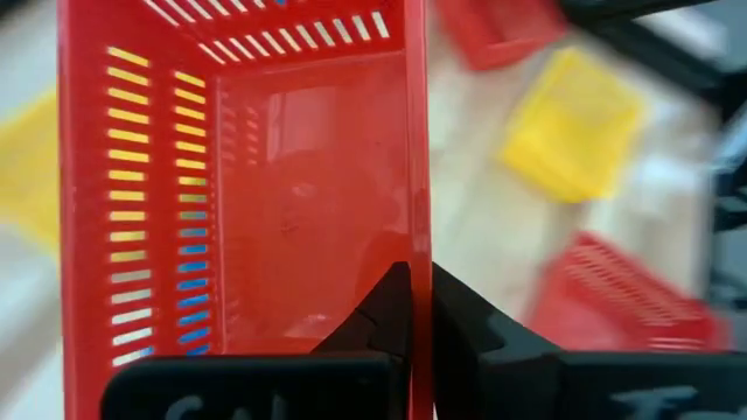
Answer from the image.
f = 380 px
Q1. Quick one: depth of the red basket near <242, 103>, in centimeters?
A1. 17.5 centimeters

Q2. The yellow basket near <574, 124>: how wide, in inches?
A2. 5.4 inches

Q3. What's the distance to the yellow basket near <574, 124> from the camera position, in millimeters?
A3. 459 millimeters

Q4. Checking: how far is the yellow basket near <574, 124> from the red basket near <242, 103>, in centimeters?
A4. 42.1 centimeters

